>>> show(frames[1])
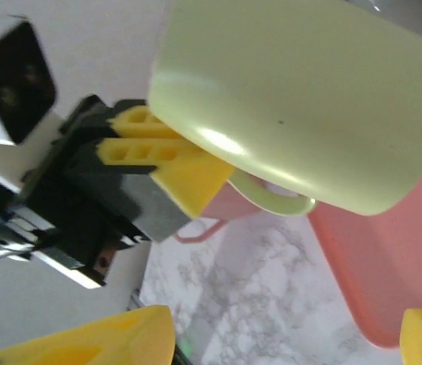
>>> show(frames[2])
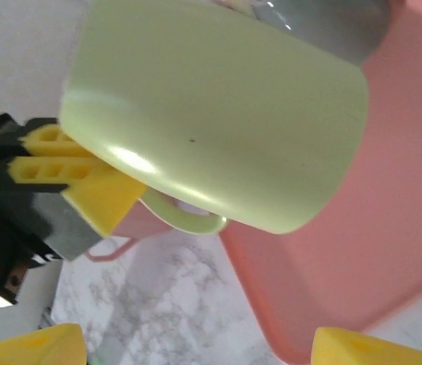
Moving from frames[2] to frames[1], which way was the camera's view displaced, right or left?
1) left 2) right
1

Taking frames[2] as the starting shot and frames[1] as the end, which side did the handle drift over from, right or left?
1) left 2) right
1

